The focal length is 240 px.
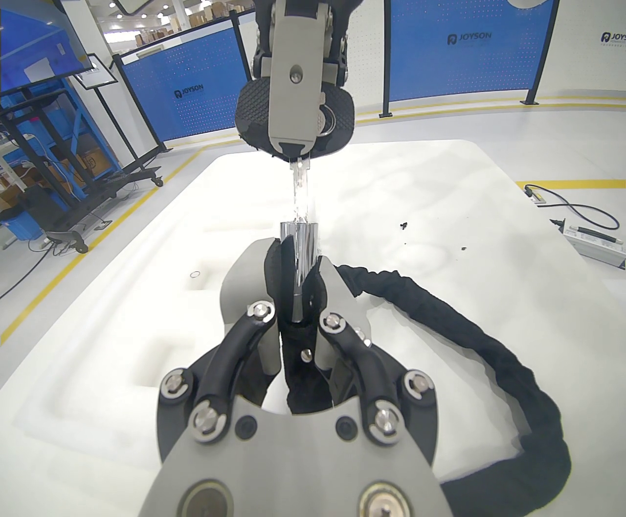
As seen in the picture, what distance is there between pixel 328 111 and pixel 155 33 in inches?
146.54

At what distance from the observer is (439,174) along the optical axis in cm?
39.1

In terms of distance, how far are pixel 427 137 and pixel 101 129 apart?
3.387 metres

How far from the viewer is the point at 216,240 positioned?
0.933 feet

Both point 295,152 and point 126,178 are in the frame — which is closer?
point 295,152

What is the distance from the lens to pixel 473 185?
352mm

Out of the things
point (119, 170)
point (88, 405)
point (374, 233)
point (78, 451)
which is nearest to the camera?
point (78, 451)

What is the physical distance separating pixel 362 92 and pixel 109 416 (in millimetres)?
3152

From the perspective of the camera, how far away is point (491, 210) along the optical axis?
30.3cm

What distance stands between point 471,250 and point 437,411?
0.829 ft

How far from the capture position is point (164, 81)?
263.8cm

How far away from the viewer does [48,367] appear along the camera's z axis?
0.202 m

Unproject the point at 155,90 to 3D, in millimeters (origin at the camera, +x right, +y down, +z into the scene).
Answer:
(-1769, -2104, 2726)

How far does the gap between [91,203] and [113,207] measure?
22.0cm

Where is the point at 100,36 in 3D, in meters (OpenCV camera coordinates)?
(-2.180, -2.480, 2.253)

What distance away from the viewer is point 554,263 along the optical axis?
0.743ft

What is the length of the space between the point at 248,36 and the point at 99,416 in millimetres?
3180

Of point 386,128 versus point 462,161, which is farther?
point 386,128

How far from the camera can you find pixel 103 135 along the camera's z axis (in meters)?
2.476

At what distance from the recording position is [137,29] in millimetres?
2413

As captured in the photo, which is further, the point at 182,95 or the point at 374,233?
the point at 182,95

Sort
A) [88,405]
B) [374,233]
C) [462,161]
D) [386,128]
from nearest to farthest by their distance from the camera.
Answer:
[88,405]
[374,233]
[462,161]
[386,128]

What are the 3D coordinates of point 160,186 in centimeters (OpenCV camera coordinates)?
(-138.6, -75.8, 228.3)
